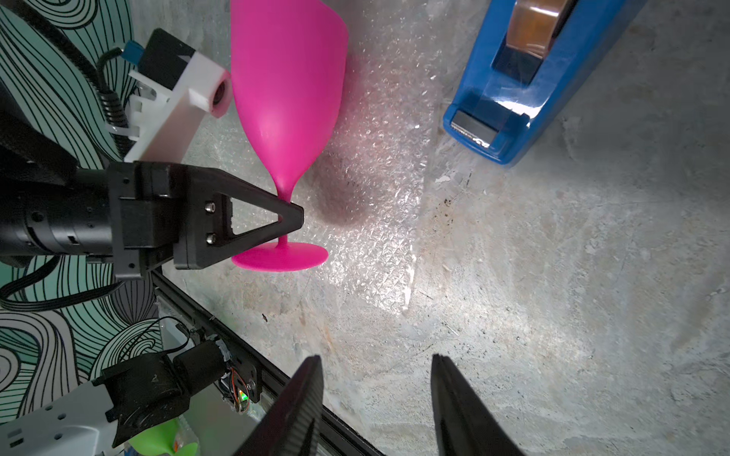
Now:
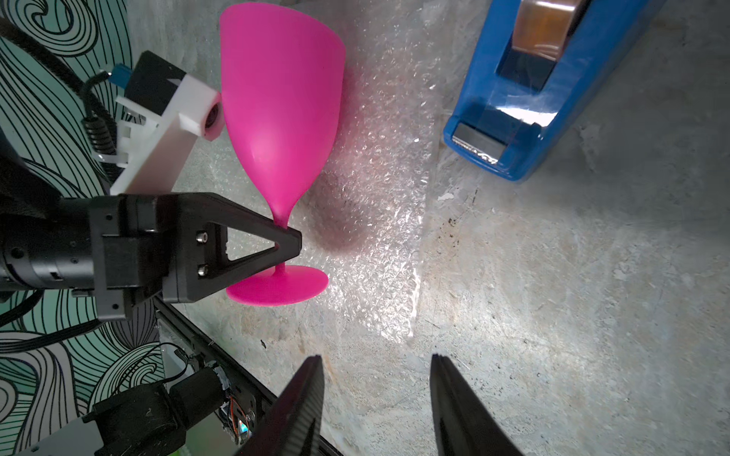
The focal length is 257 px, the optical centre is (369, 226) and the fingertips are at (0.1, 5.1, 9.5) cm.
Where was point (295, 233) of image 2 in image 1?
[298, 207]
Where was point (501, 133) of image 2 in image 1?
[493, 121]
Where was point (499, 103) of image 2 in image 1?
[493, 94]
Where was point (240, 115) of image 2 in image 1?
[248, 92]
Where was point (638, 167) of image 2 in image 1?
[609, 155]
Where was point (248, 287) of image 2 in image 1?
[252, 257]
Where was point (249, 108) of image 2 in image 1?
[258, 86]
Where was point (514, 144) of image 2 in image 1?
[504, 131]
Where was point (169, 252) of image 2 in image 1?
[180, 219]
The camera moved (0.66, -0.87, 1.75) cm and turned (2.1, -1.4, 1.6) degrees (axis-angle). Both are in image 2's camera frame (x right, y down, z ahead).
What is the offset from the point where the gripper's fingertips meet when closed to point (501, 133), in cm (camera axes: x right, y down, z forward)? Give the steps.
Same point in image 1: (493, 121)
Lens distortion: small
With the camera's turn undone = (493, 121) rotated by (-2.1, 1.4, -1.6) degrees = (496, 127)
Parallax in y = 127 - 133 = -6 px, too small to triangulate
Depth ≈ 12.5 cm
Right of the camera ≈ 6.4 cm
Down from the camera ≈ -4.2 cm
From the fingertips = (right, down, depth) - fingertips = (6.4, -4.2, 12.5) - (0.1, 5.1, 9.5) = (6.3, -9.3, 3.0) cm
Between the fingers? no
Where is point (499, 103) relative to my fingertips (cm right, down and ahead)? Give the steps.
Same point in image 1: (493, 94)
Lens distortion: small
With the camera's turn undone = (493, 94) rotated by (-2.1, 1.4, -1.6) degrees = (495, 101)
Parallax in x = 495 - 499 = -4 px, too small to triangulate
Depth ≈ 12.2 cm
Right of the camera ≈ 6.2 cm
Down from the camera ≈ -5.5 cm
From the fingertips = (right, down, depth) - fingertips = (6.2, -5.5, 12.2) - (0.1, 5.1, 9.5) = (6.1, -10.6, 2.7) cm
Between the fingers? no
